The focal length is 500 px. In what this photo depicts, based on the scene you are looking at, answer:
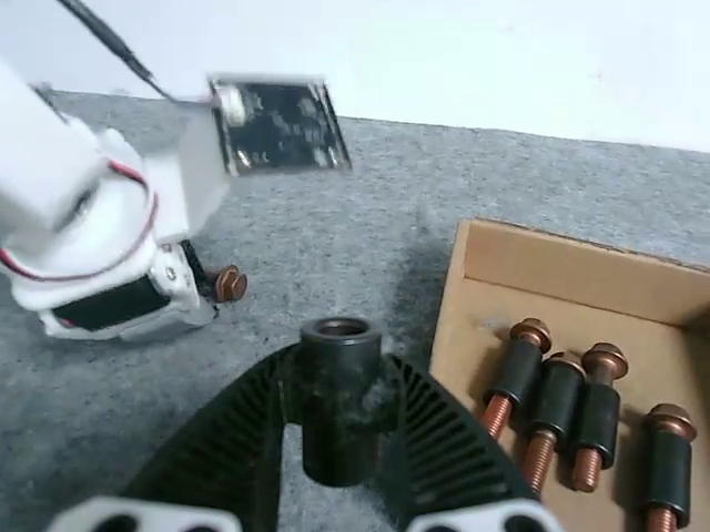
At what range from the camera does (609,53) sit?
409mm

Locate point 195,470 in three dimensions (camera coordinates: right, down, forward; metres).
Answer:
(-0.028, 0.033, 0.082)

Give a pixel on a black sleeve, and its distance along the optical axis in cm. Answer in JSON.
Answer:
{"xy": [336, 405], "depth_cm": 10.4}

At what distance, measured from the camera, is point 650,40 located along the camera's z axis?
0.40 metres

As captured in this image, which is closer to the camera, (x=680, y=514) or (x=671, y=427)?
(x=680, y=514)

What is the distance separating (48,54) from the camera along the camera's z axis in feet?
1.32

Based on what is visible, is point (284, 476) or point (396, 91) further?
point (396, 91)

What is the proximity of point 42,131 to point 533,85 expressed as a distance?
0.39 metres

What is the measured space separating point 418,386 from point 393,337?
14.1cm

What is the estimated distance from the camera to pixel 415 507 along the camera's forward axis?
0.265 feet

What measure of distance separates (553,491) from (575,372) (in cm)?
5.2

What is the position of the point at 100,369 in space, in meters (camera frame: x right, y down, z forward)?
(-0.117, 0.045, 0.221)

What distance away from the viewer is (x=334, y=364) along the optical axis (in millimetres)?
104

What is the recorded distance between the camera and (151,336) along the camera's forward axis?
22.1 cm

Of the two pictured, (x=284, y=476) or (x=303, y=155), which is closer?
(x=303, y=155)

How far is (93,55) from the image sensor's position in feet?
1.32

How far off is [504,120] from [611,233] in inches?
5.98

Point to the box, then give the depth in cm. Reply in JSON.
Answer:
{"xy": [576, 273], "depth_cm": 26.8}

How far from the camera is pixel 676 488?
186 mm
